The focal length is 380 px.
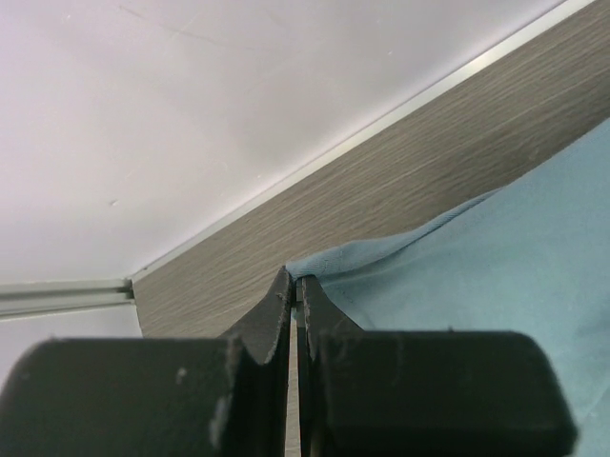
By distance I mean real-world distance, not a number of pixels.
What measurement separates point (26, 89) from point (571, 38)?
1.012ft

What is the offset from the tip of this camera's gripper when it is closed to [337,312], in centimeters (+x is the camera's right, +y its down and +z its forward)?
(1.2, 0.4, -4.9)

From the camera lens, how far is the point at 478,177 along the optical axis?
0.25 m

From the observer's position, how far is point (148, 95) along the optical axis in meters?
0.21

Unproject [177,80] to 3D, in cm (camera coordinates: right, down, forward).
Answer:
(-7.0, -8.2, 20.3)

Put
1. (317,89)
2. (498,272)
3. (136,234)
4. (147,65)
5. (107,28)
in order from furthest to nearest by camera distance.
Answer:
(136,234), (317,89), (498,272), (147,65), (107,28)

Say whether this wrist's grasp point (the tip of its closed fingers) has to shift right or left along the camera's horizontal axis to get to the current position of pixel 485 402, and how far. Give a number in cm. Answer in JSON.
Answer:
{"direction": "right", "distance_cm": 1.8}

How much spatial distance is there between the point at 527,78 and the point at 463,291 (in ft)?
0.48

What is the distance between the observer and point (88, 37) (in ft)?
0.54

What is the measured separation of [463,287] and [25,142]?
0.27 m

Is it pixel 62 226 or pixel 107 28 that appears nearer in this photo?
pixel 107 28

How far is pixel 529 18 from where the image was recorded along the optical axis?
0.24 m

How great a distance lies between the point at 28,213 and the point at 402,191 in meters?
0.28

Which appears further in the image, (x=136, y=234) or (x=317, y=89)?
(x=136, y=234)

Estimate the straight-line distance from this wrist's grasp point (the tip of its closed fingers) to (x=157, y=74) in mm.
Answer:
133

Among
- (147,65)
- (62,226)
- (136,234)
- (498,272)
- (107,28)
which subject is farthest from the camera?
(136,234)

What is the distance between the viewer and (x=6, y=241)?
304 mm

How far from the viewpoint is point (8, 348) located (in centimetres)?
38.6

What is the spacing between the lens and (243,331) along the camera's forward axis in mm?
86

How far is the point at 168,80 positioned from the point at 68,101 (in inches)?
2.04

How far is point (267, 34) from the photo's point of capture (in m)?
0.19

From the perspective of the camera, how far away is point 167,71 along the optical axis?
0.640ft

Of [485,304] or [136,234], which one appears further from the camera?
[136,234]

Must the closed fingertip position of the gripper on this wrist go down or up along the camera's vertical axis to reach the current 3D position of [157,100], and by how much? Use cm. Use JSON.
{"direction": "up", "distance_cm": 9.3}

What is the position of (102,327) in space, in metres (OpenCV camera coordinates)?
(-0.258, 0.124, 0.470)

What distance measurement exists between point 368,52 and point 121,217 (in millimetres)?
246

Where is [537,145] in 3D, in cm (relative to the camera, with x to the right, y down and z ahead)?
(14.7, -5.5, 23.6)
